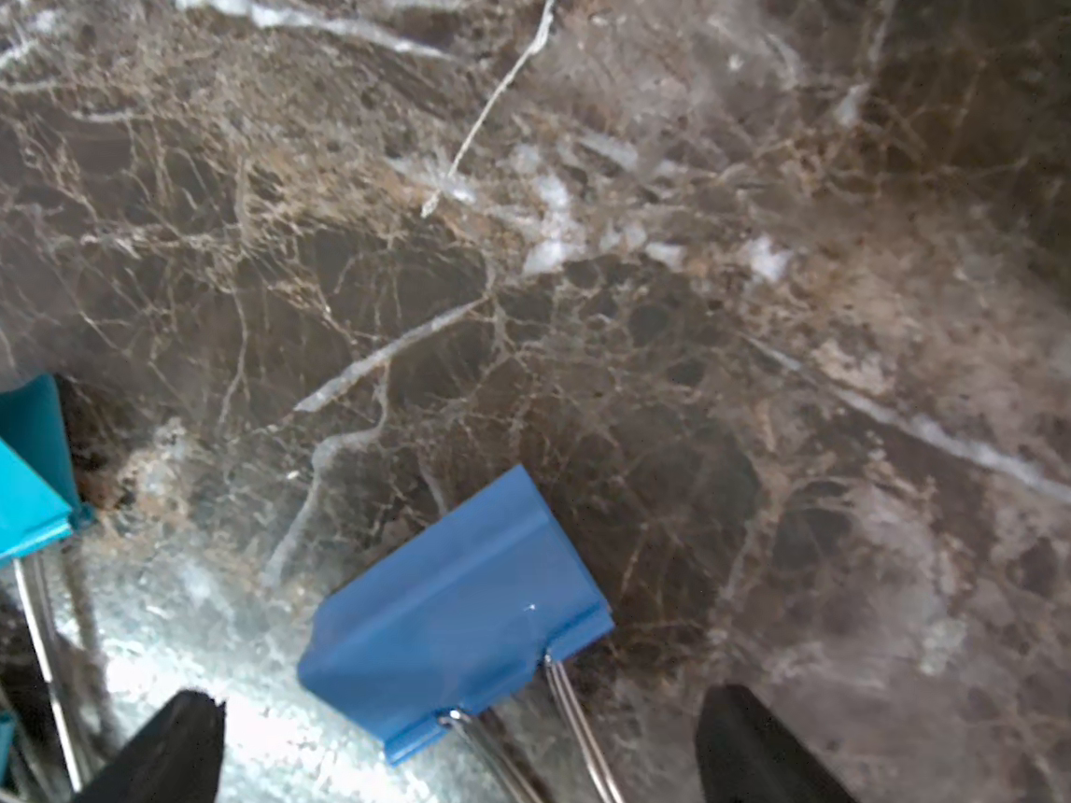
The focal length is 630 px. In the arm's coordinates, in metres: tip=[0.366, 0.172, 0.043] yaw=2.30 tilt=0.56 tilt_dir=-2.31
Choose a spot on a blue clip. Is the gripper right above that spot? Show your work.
Blue clip: at (453, 602)
Spot straight below the gripper: (460, 676)
Gap right in the picture ≈ -0.001 m
Gap up in the picture ≈ 0.013 m
Picture right, in the arm's axes = (cos(yaw), sin(yaw)) = (cos(2.30), sin(2.30)) = (-0.666, 0.746)
Picture up, in the arm's axes = (-sin(yaw), cos(yaw)) = (-0.746, -0.666)
Move = gap right × picture right + gap up × picture up = -0.001 × (-0.666, 0.746) + 0.013 × (-0.746, -0.666) = (-0.009, -0.009) m
Target = tip + move = (0.366, 0.172) + (-0.009, -0.009) = (0.357, 0.163) m
Distance to move = √((-0.009)² + (-0.009)²) = 0.013 m
Lined up (within 0.02 m)? 0.013 < 0.02, so yes
